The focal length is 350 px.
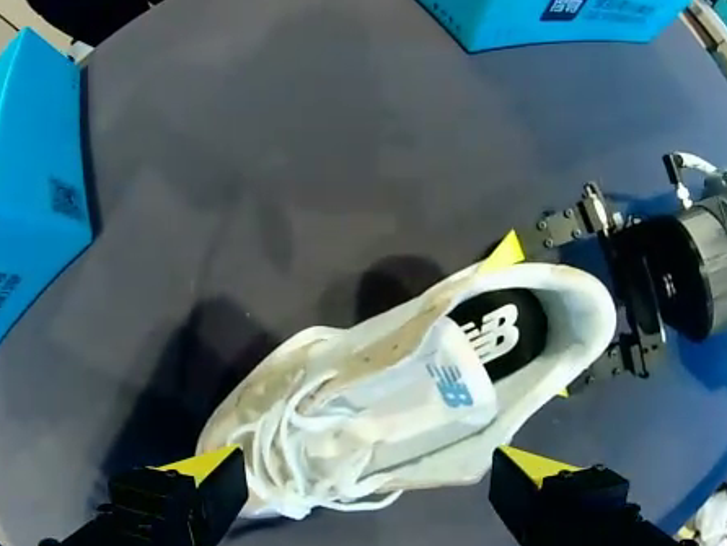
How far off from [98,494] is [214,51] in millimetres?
495

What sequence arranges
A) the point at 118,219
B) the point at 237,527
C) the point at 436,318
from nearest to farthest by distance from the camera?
the point at 436,318
the point at 237,527
the point at 118,219

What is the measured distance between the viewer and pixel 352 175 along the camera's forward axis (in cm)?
26.8

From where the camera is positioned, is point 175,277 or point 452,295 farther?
point 175,277

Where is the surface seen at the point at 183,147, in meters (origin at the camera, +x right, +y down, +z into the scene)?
(-0.166, -0.122, 0.276)

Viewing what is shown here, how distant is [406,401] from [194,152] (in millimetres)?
273

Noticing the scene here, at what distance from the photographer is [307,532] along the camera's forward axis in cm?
23.0

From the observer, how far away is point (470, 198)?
26.4 cm

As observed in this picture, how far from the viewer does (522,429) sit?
23.9 cm

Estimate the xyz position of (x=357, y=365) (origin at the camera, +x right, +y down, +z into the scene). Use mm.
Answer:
(-3, 44, 161)

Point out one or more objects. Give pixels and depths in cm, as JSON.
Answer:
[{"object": "shoe", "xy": [408, 385], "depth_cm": 16.0}]

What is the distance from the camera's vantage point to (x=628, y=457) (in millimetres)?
231

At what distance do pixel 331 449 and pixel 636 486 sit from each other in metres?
0.340

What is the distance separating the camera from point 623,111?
0.278 meters

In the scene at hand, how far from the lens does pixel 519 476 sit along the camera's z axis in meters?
0.080

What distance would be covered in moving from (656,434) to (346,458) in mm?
332

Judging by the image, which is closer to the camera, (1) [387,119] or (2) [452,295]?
(2) [452,295]

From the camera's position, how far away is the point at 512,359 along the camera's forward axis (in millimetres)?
210
